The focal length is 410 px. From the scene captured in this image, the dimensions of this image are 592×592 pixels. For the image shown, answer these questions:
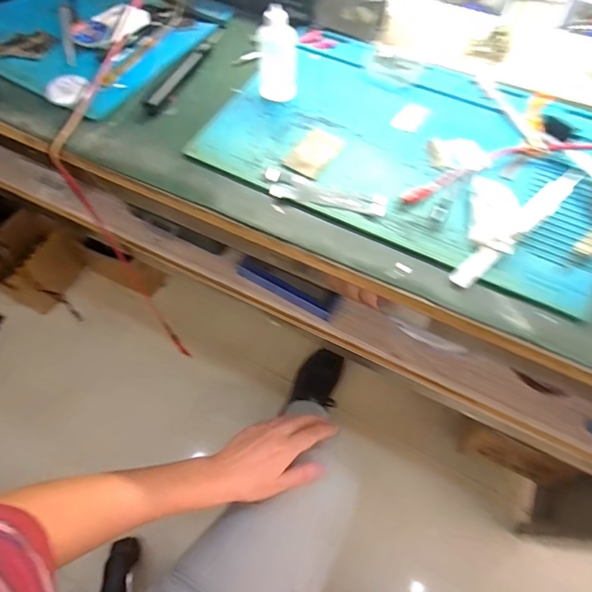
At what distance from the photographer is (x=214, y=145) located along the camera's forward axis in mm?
394

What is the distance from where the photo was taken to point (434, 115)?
418 millimetres

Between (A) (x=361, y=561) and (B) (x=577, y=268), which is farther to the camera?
(A) (x=361, y=561)

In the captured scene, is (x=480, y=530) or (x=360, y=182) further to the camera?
(x=480, y=530)

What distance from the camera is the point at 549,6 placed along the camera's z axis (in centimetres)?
49.9

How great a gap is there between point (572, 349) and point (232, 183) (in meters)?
0.314

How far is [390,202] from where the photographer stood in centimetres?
36.5

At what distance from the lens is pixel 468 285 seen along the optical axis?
12.80 inches

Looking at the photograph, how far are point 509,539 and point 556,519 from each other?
12.1cm

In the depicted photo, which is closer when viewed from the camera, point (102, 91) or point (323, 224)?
point (323, 224)

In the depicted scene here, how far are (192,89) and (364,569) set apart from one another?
1027 mm

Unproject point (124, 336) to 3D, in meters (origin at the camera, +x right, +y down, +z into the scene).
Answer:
(-0.489, 0.116, 1.161)

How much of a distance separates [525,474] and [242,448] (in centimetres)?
70.3

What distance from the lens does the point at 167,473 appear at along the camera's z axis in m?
0.436

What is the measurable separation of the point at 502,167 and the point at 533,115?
8.0 cm

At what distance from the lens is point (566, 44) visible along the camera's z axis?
45.7 cm

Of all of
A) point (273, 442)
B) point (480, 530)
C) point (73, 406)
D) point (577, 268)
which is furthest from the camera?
point (73, 406)

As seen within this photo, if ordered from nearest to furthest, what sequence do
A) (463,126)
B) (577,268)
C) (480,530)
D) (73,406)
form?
(577,268)
(463,126)
(480,530)
(73,406)

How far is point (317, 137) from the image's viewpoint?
1.326 ft

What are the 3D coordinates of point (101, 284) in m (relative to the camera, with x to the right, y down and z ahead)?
(-0.550, -0.032, 1.151)

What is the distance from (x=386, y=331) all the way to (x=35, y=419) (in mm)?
1043

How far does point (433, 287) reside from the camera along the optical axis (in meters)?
0.327

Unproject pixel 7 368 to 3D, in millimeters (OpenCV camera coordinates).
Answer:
(-778, 196, 1098)
